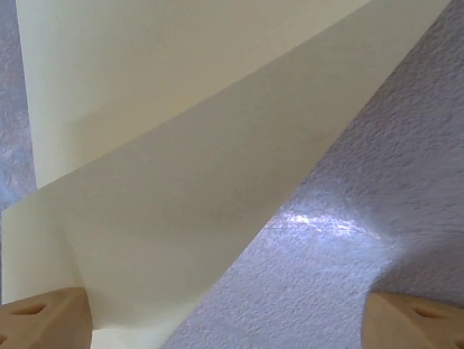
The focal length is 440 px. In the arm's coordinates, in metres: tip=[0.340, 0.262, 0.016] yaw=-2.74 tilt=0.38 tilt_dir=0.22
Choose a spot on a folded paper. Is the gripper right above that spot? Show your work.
Folded paper: at (210, 51)
Going straight down, the gripper lands at: (244, 283)
Error right in the image ≈ -0.007 m
Error up in the image ≈ 0.053 m
Image right, in the arm's axes = (cos(yaw), sin(yaw)) = (cos(-2.74), sin(-2.74)) = (-0.920, -0.391)
Image up, in the arm's axes = (-sin(yaw), cos(yaw)) = (0.391, -0.920)
Move = error right · image right + error up · image up = -0.007 · (-0.920, -0.391) + 0.053 · (0.391, -0.920) = (0.027, -0.046) m
New position = tip + move = (0.340, 0.262) + (0.027, -0.046) = (0.367, 0.216) m
Length of the move = √(0.027² + (-0.046)²) = 0.053 m
Lined up (within 0.02 m)? 0.053 ≥ 0.02, so no
